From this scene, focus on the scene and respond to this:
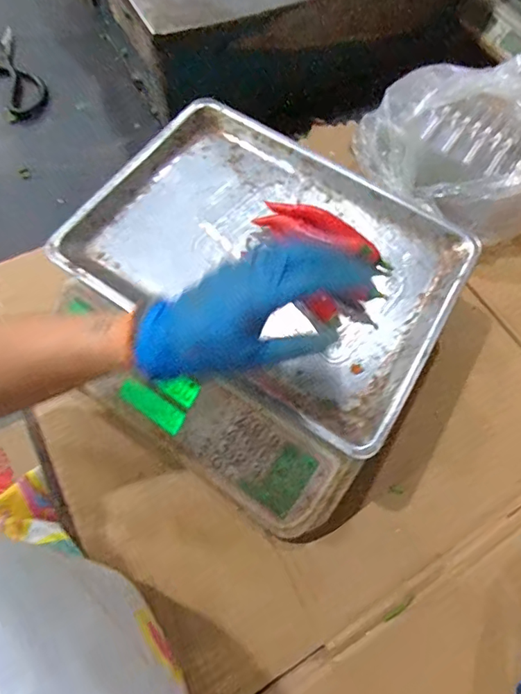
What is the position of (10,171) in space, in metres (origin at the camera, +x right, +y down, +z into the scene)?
(-0.321, -0.230, 0.620)

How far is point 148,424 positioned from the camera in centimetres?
48.2

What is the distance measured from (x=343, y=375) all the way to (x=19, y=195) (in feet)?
1.657

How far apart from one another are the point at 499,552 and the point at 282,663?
218 millimetres

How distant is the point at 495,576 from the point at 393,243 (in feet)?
1.054

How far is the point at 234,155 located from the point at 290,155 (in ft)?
0.195

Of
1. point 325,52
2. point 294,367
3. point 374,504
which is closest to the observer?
point 294,367

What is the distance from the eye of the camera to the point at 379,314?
0.438 metres

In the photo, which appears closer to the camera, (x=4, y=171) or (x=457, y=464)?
(x=457, y=464)

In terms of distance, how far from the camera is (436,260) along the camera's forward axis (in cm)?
45.4

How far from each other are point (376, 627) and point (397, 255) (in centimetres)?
32.9

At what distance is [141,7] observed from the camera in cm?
51.4

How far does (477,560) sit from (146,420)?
33.4cm

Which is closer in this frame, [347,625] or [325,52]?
[347,625]

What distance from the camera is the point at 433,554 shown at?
0.470 m

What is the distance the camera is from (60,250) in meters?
0.435

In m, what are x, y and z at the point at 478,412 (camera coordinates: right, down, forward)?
(0.230, 0.066, 0.514)

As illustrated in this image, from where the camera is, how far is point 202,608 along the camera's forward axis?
455 millimetres

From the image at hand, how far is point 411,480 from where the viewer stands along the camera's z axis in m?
0.492

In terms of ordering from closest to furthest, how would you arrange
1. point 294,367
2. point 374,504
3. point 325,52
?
point 294,367 < point 374,504 < point 325,52

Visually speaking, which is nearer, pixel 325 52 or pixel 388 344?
pixel 388 344

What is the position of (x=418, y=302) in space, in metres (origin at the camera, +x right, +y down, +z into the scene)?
(0.147, -0.044, 0.441)

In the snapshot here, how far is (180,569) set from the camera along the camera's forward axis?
46.4 centimetres
